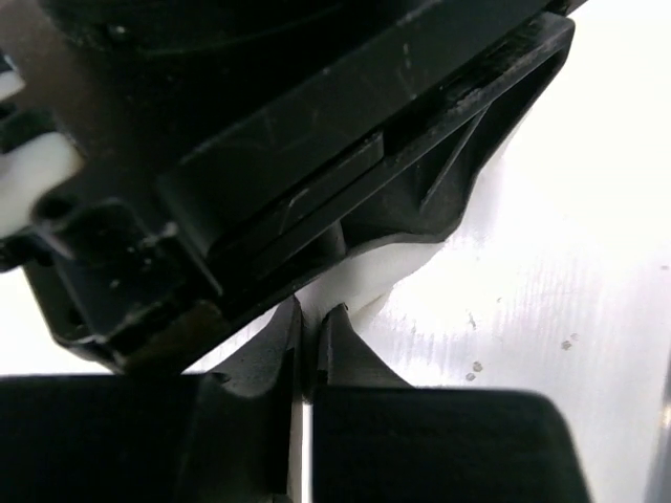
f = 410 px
What's the depth of the spot at pixel (291,384) in this frame? Measure in cm. No need to be exact. Don't use digits.
seven centimetres
What's the depth of the spot at pixel (629,390) in this frame? Measure in cm. No need to be exact. Don't use digits.
eighteen centimetres
What's the depth of the spot at pixel (607,346) in this frame? Measure in cm. No need to be exact. Don't use digits.
seventeen centimetres
What's the depth of the spot at pixel (495,92) in this frame? Measure in cm. No need to be exact. Don't use digits.
seven centimetres
